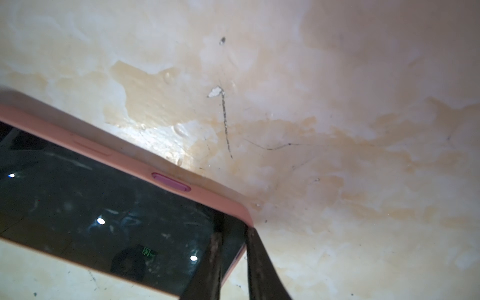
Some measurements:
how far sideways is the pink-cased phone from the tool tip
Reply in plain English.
About 86 millimeters left, I think.
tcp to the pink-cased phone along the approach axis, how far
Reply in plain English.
12 millimeters in the pointing direction.
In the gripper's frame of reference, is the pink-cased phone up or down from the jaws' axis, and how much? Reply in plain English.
Nudge it 56 millimeters up.
